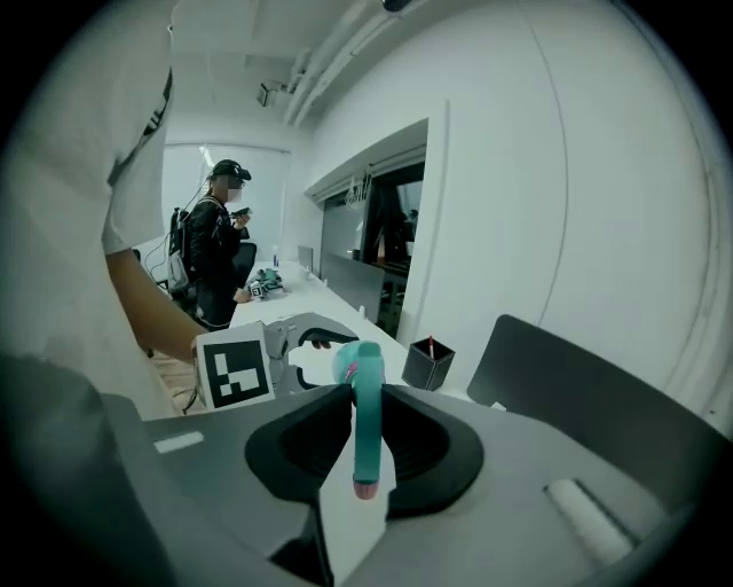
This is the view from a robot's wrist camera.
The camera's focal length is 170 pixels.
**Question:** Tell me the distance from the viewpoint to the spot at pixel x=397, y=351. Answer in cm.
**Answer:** ~57.7 centimeters

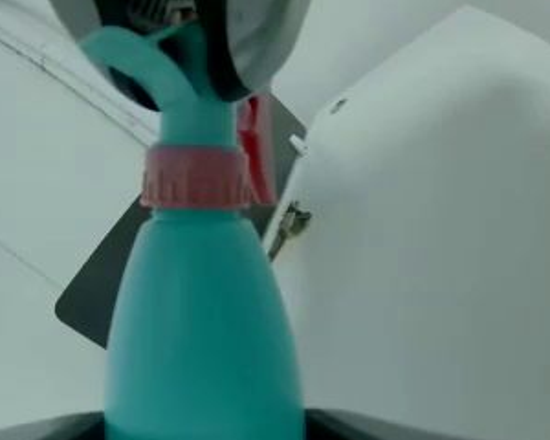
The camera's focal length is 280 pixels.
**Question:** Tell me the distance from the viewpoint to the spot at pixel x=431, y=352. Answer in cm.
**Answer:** ~20.8 centimeters

